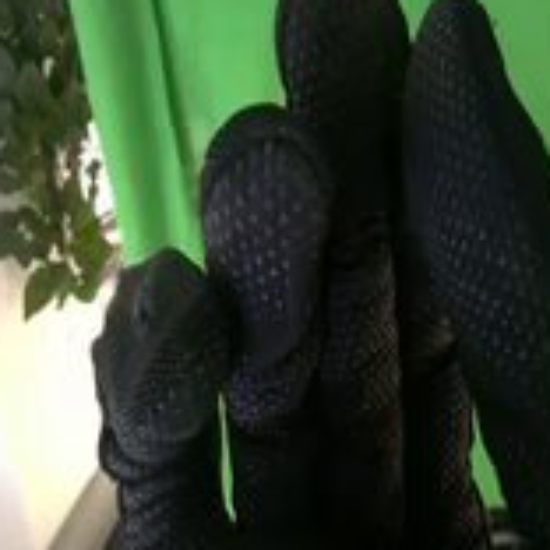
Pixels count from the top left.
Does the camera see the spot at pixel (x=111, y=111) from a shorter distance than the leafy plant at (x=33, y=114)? Yes
